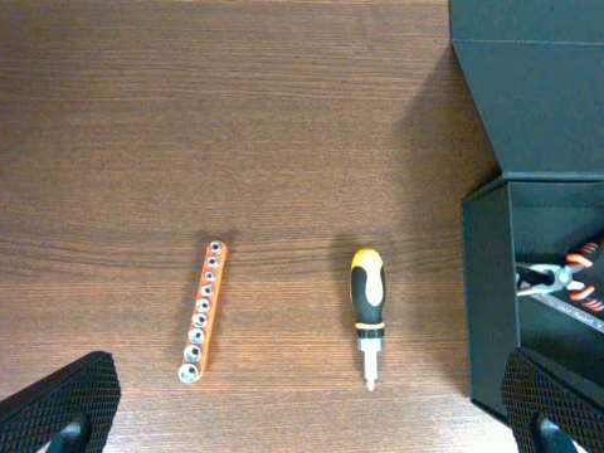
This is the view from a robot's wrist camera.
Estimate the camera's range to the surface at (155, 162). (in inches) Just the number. 15.3
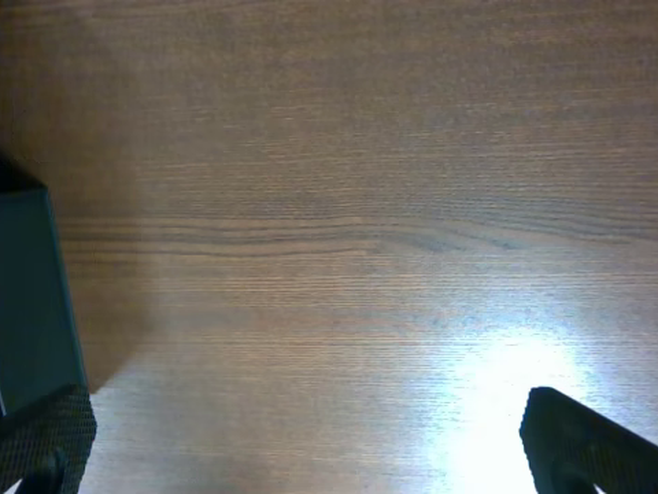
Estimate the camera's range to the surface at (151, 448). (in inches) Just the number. 15.0
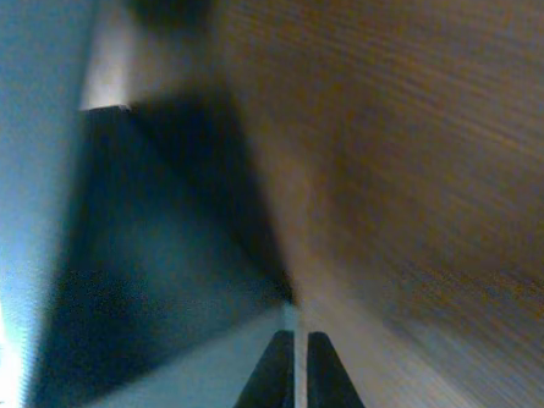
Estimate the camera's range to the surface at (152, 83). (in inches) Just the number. 8.0
